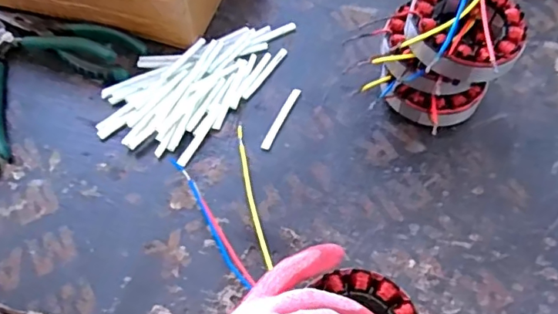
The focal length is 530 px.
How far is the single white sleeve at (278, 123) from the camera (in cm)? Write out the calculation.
Edge pixels: (297, 89), (263, 150)
Physical span ≈ 6.1 cm
Span in pixels = sqrt((297 - 263)^2 + (150 - 89)^2) = 70 px
Distance from the camera = focal length * physical span / span in pixels = 530 * 6.1 / 70 = 46.2 cm
